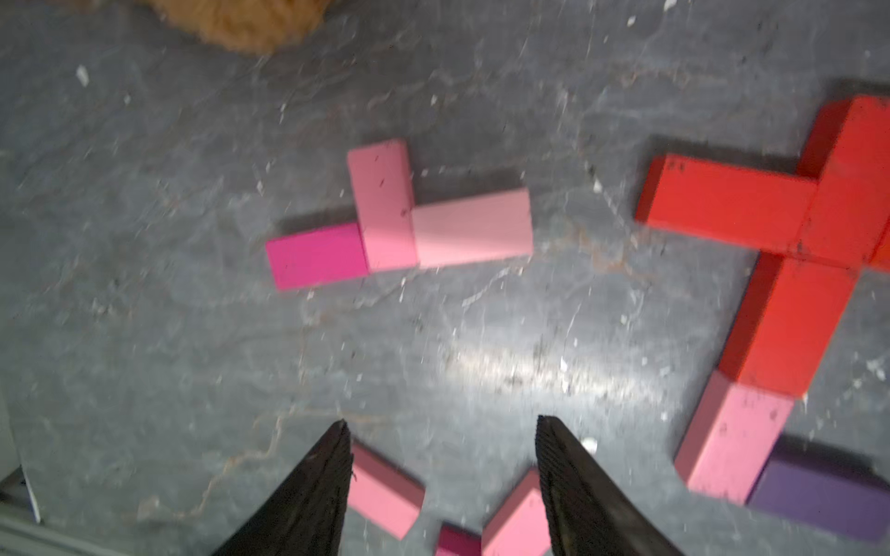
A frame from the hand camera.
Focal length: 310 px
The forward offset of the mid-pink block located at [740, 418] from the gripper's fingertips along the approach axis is 4.2 centimeters.
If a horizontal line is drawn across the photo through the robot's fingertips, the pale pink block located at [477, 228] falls above it.
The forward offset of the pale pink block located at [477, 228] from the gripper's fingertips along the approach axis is 8.6 centimeters.
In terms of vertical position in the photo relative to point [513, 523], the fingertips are further up.
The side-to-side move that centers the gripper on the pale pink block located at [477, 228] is 1.7 centimeters right.
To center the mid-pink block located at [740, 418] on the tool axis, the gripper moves 14.6 centimeters right and 4.3 centimeters down.
